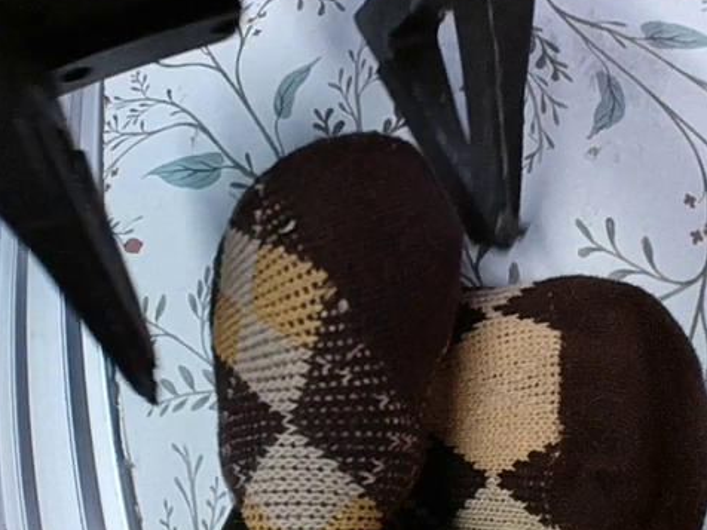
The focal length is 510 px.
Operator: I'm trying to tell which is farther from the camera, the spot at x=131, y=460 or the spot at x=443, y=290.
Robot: spot at x=131, y=460
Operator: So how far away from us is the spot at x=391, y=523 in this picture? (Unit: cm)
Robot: 7.6
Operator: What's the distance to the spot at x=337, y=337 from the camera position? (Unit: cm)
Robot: 7.8
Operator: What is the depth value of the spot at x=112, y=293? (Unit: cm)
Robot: 8.1
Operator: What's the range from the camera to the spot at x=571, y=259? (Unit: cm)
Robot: 12.0
